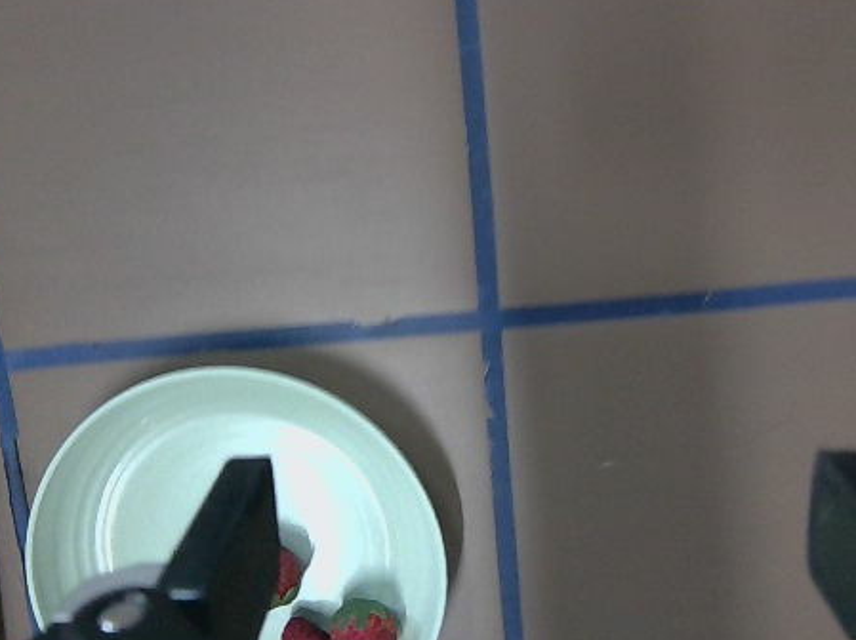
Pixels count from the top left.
- Horizontal alignment with the plate near (x=128, y=479) requires moving which way, left or right? Tell me briefly.
- Hmm, left.
- does the gripper need to shift right to line up with the bumpy strawberry near (x=366, y=625)
(yes/no)
- no
- what's the forward distance to the bumpy strawberry near (x=366, y=625) from the fingertips along the gripper's axis
Tell me briefly.
- Something like 21.6 cm.
- Give the vertical distance between the gripper's pointing direction and the bumpy strawberry near (x=366, y=625) in the hand-mounted camera view. Tell me briefly.
- 17.7 cm down in the tool frame.
